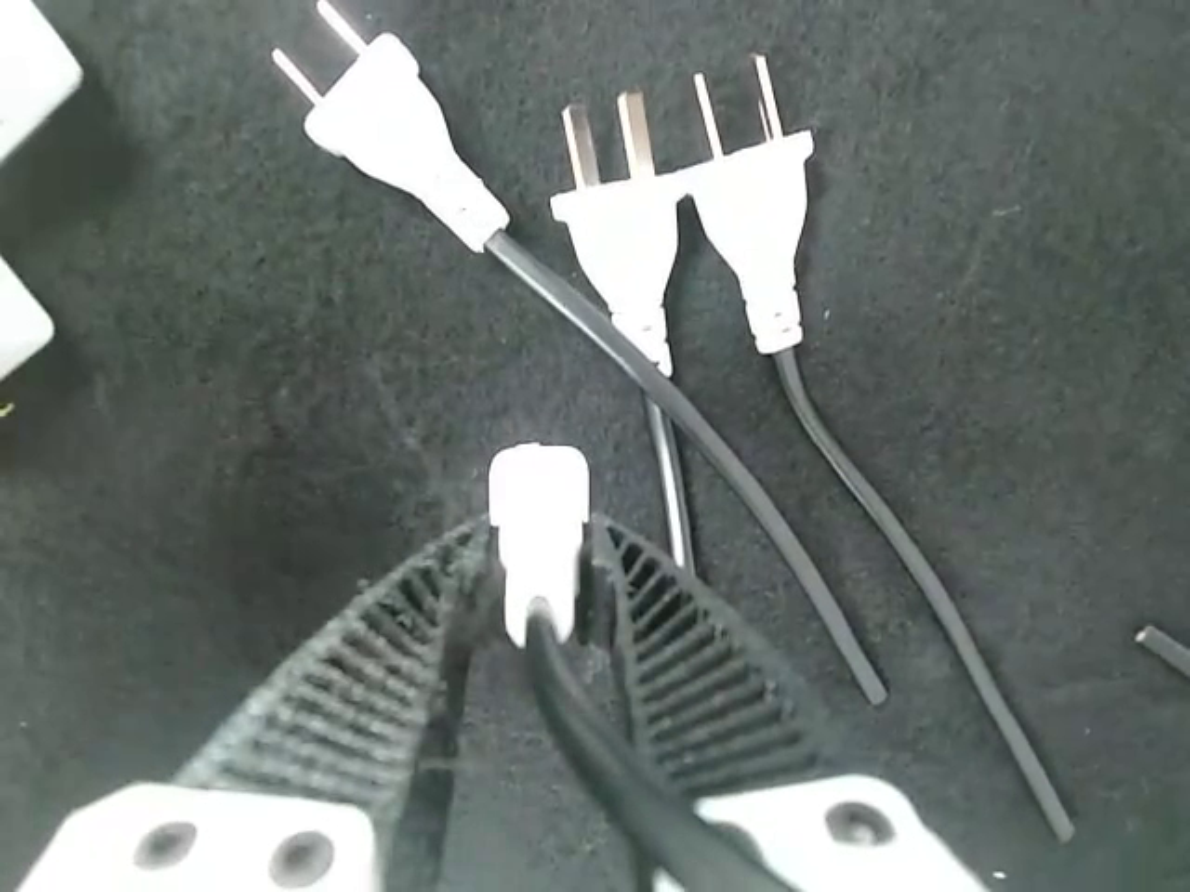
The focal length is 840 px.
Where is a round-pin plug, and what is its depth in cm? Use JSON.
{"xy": [395, 127], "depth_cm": 15.8}
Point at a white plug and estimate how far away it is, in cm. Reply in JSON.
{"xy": [536, 523], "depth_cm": 12.4}
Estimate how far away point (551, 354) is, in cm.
17.4
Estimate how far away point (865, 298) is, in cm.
16.9
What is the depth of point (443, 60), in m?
0.17
